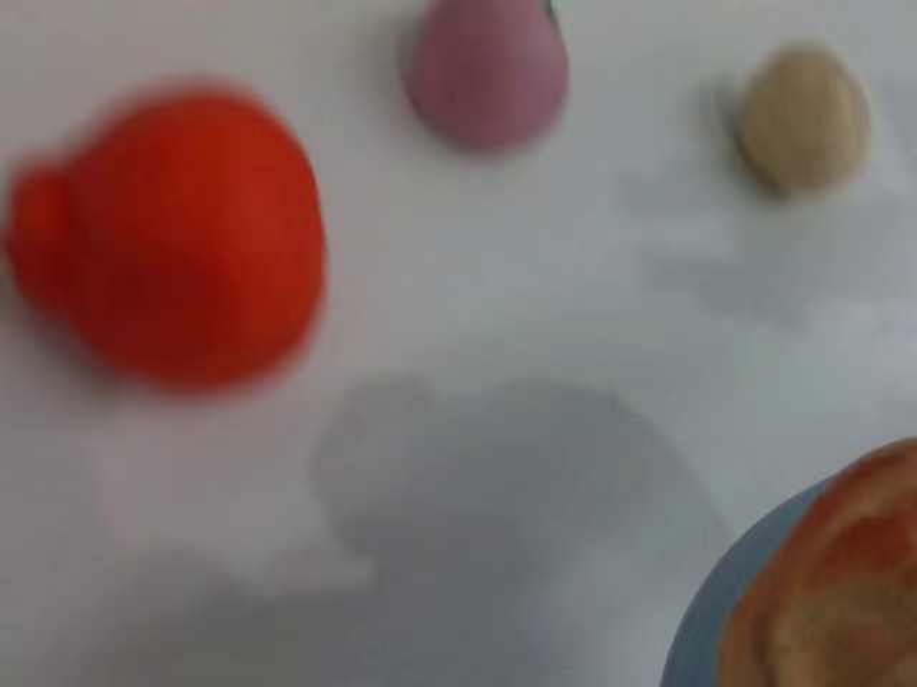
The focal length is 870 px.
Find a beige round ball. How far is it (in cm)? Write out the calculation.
Location: (804, 128)
Edge pixels: (757, 76), (853, 172)
Size in the image = √((853 - 757)² + (172 - 76)²) = 136 px
Physical size ≈ 6.3 cm
Distance from the camera = focal length · physical size / size in the image = 870 · 6.3 / 136 = 40.3 cm
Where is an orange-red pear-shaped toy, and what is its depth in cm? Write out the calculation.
Location: (169, 239)
Edge pixels: (57, 318), (313, 174)
Size in the image = √((313 - 57)² + (318 - 174)²) = 294 px
Physical size ≈ 8.1 cm
Distance from the camera = focal length · physical size / size in the image = 870 · 8.1 / 294 = 24.0 cm
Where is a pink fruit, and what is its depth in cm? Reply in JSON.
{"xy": [489, 78], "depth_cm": 30.8}
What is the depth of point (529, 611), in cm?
28.5
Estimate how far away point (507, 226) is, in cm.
34.3
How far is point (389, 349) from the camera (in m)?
0.30
